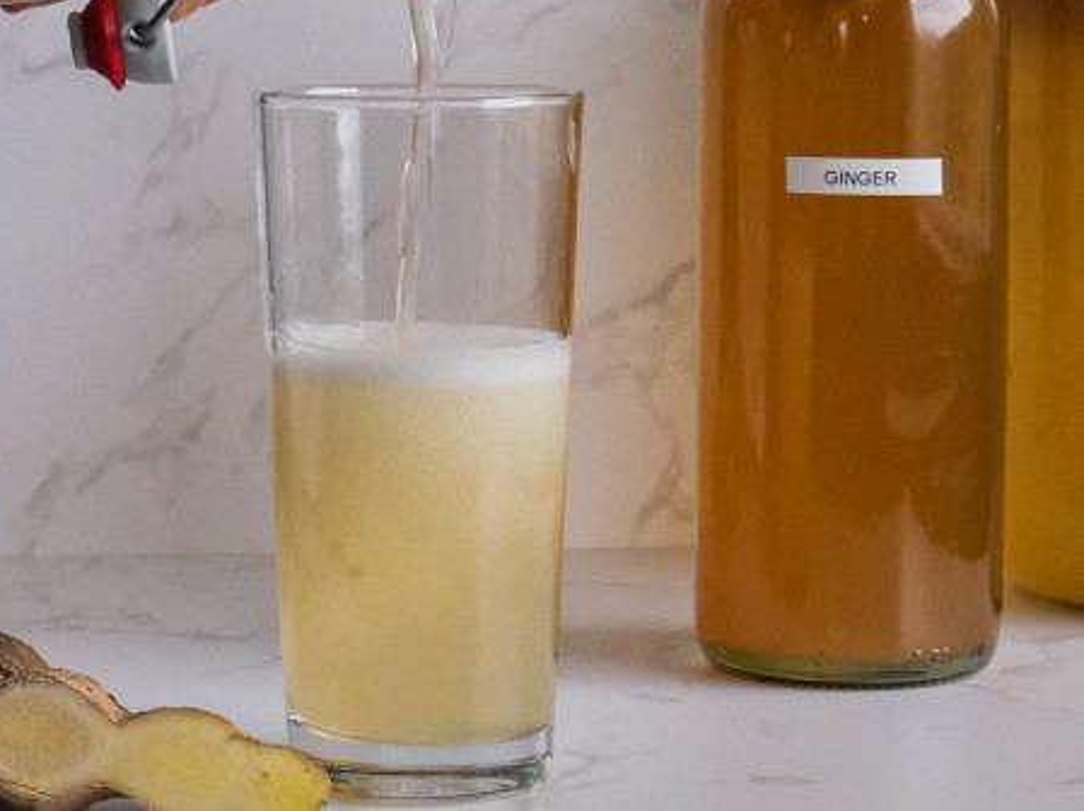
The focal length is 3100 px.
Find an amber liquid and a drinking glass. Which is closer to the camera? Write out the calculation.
Amber liquid: pixel (848, 327), depth ≈ 75.5 cm
Drinking glass: pixel (418, 426), depth ≈ 66.5 cm
Depths: 66.5 < 75.5
Closer: drinking glass
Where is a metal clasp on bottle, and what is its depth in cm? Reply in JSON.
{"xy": [160, 3], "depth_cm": 67.6}
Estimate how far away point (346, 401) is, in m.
0.669
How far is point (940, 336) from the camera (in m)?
0.757
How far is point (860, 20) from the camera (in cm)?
74.4
